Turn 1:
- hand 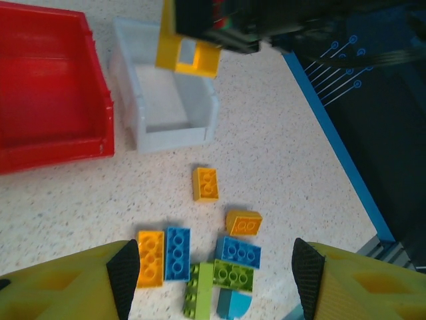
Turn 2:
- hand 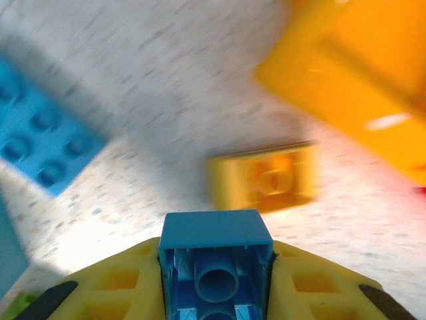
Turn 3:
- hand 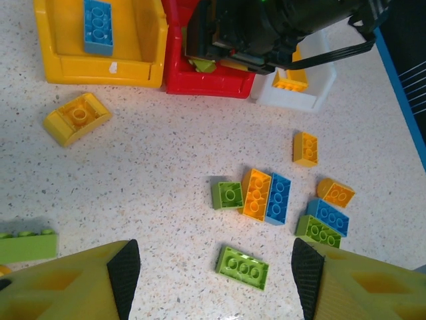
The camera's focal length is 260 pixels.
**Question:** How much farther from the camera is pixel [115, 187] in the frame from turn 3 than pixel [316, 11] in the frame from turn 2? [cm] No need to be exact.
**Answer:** 19 cm

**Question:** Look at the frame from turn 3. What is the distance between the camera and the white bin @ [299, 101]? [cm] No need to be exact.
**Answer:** 40 cm

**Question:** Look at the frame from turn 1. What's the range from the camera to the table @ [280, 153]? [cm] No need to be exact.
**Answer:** 51 cm

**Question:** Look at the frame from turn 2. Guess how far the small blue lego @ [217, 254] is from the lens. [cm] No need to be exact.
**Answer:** 8 cm

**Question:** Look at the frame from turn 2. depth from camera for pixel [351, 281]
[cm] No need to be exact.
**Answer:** 6 cm

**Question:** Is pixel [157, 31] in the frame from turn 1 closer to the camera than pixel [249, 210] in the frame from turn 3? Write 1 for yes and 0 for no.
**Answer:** 0

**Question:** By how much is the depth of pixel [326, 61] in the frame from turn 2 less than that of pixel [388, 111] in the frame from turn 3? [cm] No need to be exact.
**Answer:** 49 cm

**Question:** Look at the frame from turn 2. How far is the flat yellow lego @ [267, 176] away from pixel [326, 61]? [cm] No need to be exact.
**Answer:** 6 cm

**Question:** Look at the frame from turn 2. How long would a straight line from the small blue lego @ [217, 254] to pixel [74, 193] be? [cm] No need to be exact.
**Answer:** 9 cm

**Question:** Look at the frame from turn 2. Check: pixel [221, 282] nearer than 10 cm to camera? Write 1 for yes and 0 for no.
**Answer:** 1

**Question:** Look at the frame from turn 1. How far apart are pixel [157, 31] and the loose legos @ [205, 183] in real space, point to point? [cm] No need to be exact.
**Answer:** 24 cm

